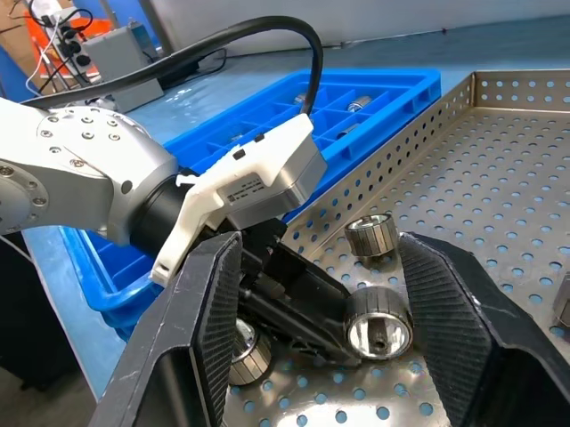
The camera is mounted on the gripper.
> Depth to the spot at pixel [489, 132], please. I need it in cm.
34.5
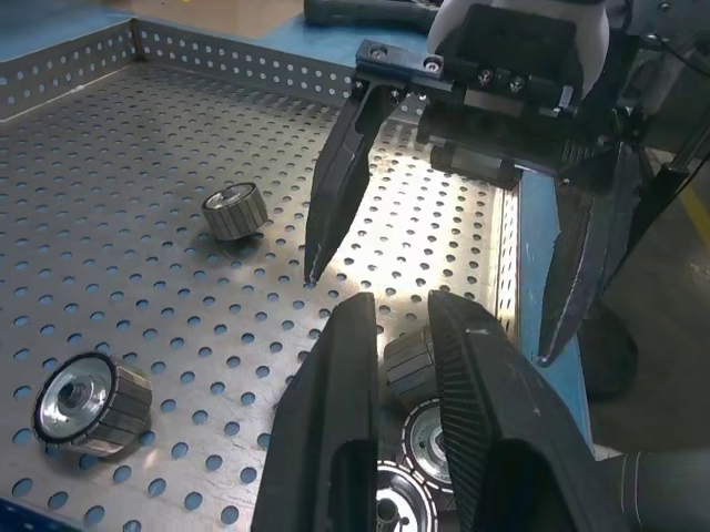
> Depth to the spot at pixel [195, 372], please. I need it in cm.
19.6
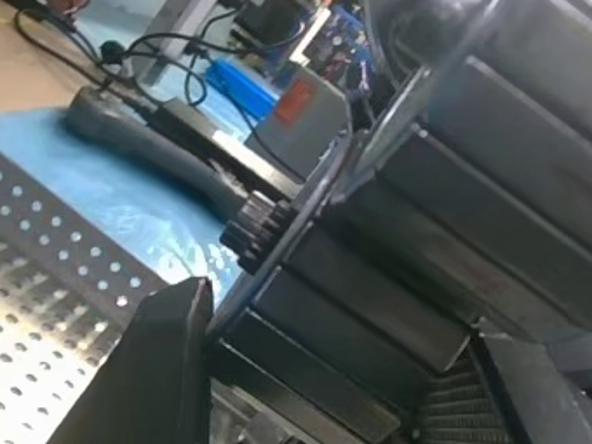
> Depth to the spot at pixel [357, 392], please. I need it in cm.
8.0
